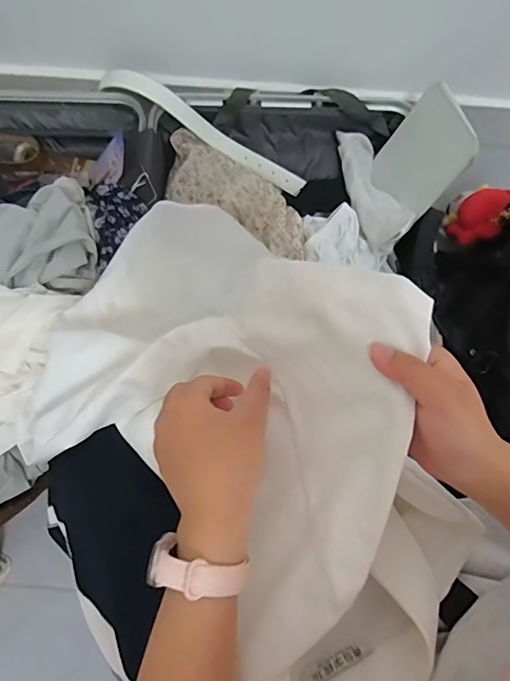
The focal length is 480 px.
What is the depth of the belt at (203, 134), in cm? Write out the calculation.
Endpoints: (106, 73), (306, 183)
True span ≈ 34.4 cm
Span in the image = √((306 − 106)² + (183 − 73)²) = 228 px
Depth = focal length × true span ÷ span in the image = 480 × 34.4 ÷ 228 = 72.4 cm
